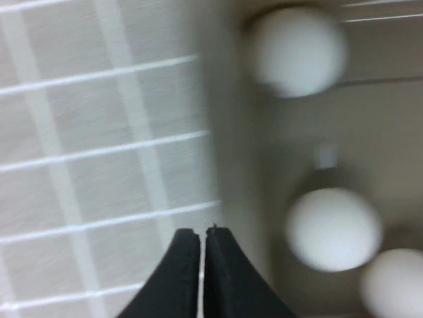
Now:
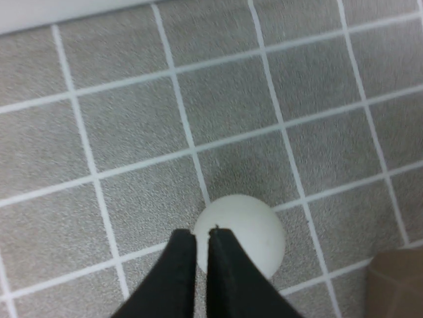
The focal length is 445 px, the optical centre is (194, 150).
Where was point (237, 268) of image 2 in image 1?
on the gripper
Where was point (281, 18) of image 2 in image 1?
out of view
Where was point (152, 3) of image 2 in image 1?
out of view
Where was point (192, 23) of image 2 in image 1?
out of view
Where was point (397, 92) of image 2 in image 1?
out of view
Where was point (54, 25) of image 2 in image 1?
out of view
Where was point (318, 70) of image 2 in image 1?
out of view
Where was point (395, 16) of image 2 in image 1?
out of view
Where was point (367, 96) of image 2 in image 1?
out of view
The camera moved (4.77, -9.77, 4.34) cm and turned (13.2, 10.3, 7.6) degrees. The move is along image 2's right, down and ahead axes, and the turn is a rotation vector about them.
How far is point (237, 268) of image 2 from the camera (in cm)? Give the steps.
Match in image 1: it moves with the camera, so can't triangulate
Estimated depth ≈ 9.3 cm
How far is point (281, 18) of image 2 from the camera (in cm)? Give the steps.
Match in image 1: out of view, so can't triangulate
Estimated depth ≈ 22.3 cm
